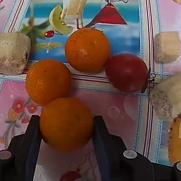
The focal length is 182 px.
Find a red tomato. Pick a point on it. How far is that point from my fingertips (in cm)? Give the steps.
Where the fingertips would meet: pixel (66, 123), depth ≈ 12.9 cm
Red tomato: pixel (126, 72), depth ≈ 12.3 cm
Ahead = object depth - fingertip depth = 12.3 - 12.9 = -0.6 cm
Right of the fingertips ≈ 4.2 cm
Down from the fingertips ≈ -3.7 cm
Total distance = sqrt(ahead^2 + right^2 + down^2) = sqrt((-0.6)^2 + 4.2^2 + (-3.7)^2) = 5.6 cm
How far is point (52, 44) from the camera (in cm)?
17.2
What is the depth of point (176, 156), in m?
0.11
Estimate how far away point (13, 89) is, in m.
0.16
